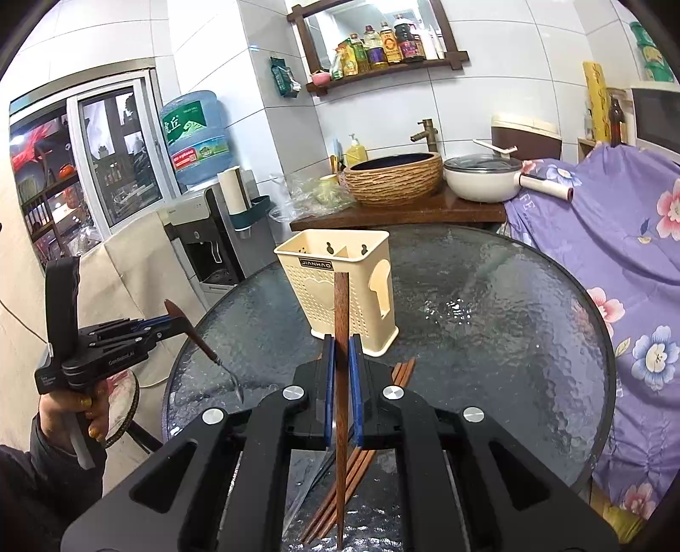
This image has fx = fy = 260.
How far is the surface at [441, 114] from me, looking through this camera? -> 0.944 m
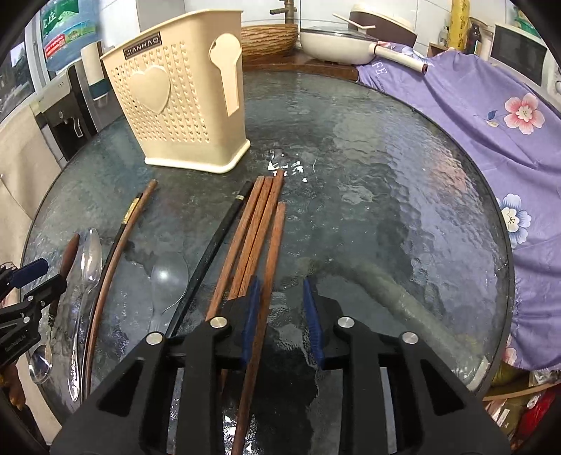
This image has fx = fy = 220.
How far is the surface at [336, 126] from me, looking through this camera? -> 0.265 m
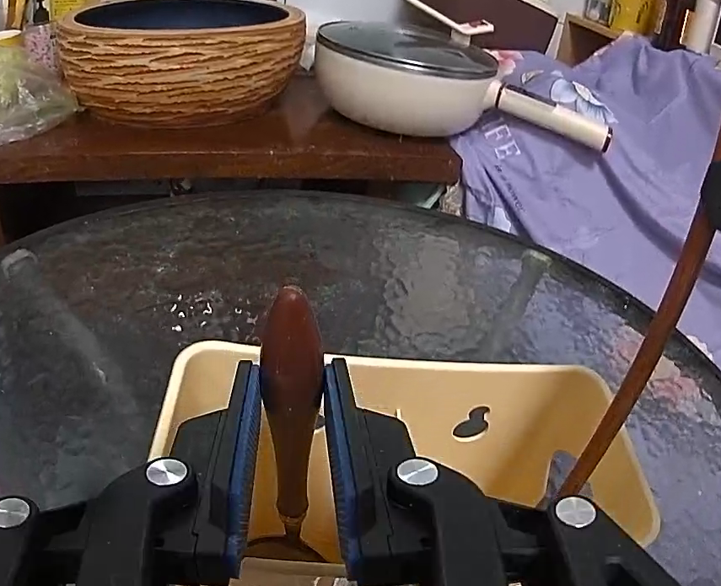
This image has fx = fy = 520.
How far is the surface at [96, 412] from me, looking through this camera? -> 0.297 m
